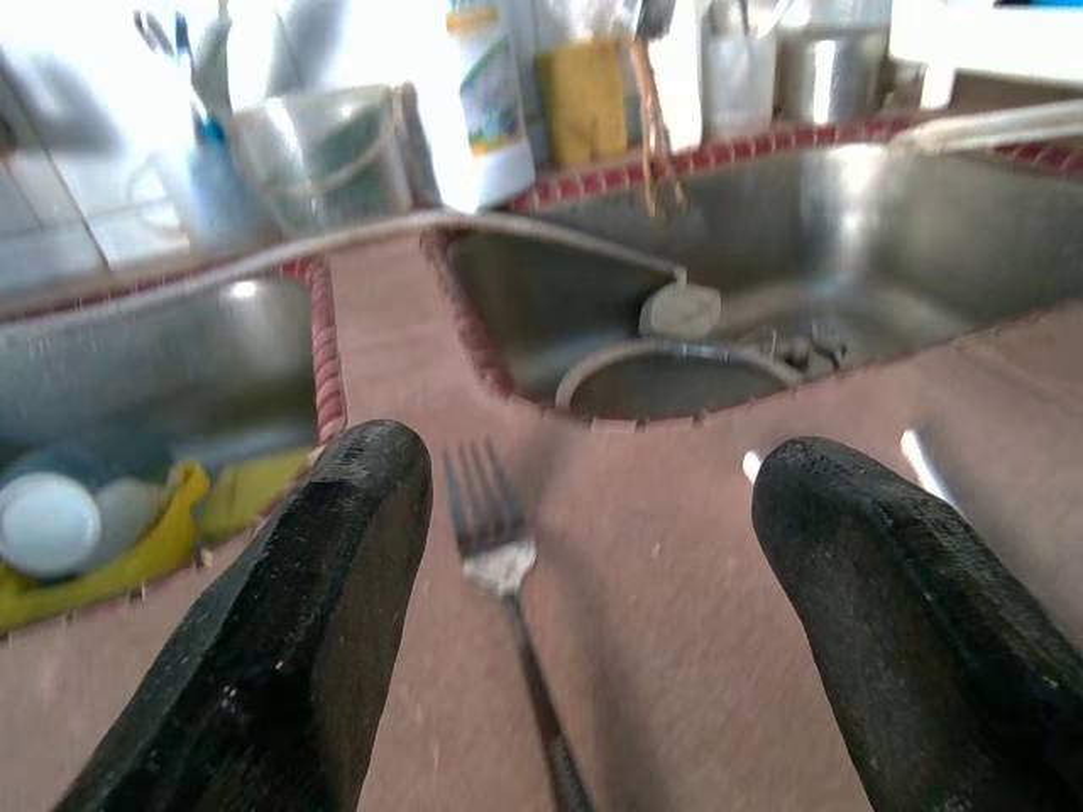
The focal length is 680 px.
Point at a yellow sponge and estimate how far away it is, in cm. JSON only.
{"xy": [581, 80], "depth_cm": 54.9}
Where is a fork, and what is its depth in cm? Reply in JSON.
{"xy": [494, 540], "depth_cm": 22.0}
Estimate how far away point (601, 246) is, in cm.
55.4
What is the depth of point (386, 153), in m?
0.47
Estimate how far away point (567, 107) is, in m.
0.56
